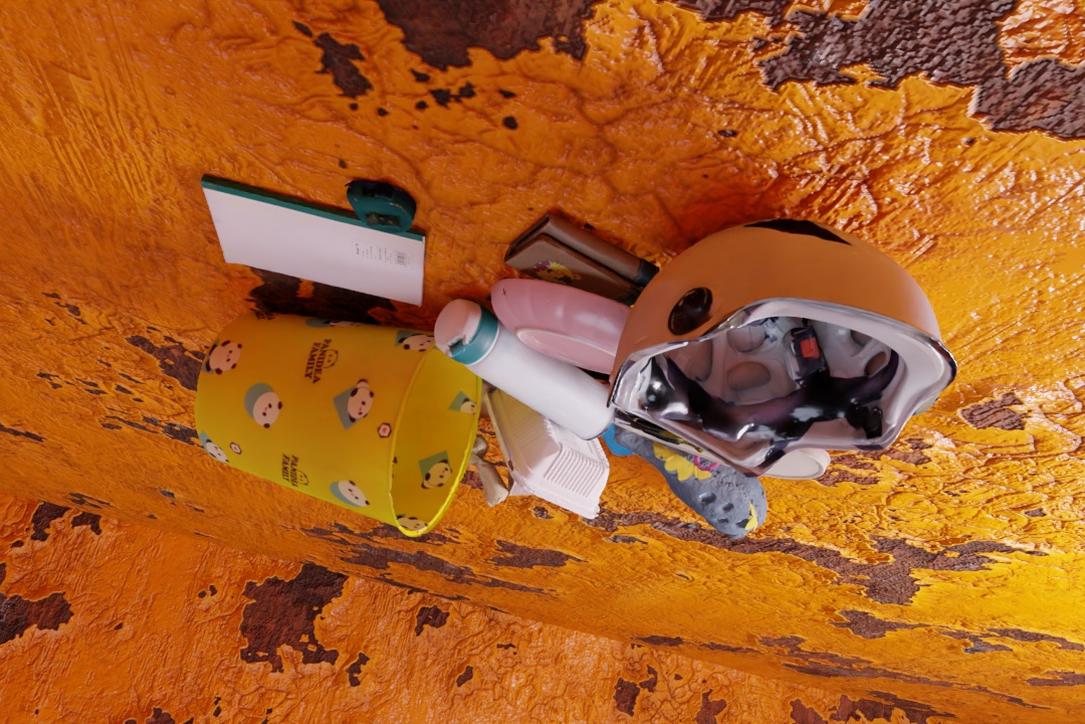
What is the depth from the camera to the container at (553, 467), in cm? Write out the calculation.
Opposite edges: (511, 477), (608, 465)
Real size parallel to the image plane: about 12.9 cm
Size in the image = sqrt((608 - 511)^2 + (477 - 465)^2) = 98 px
Focal length: about 920 px
Depth = focal length * real size / size in the image = 920 * 12.9 / 98 = 121.1 cm
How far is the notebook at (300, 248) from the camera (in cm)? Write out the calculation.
Opposite edges: (205, 198), (424, 247)
Real size parallel to the image plane: about 21.9 cm
Size in the image = sqrt((424 - 205)^2 + (247 - 198)^2) = 224 px
Depth = focal length * real size / size in the image = 920 * 21.9 / 224 = 89.9 cm
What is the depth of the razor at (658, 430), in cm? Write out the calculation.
Opposite edges: (613, 416), (704, 451)
Real size parallel to the image plane: about 10.7 cm
Size in the image = sqrt((704 - 613)^2 + (451 - 416)^2) = 97 px
Depth = focal length * real size / size in the image = 920 * 10.7 / 97 = 101.5 cm
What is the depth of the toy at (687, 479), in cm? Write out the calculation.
Opposite edges: (615, 441), (767, 500)
Real size parallel to the image plane: about 21.5 cm
Size in the image = sqrt((767 - 615)^2 + (500 - 441)^2) = 163 px
Depth = focal length * real size / size in the image = 920 * 21.5 / 163 = 121.3 cm
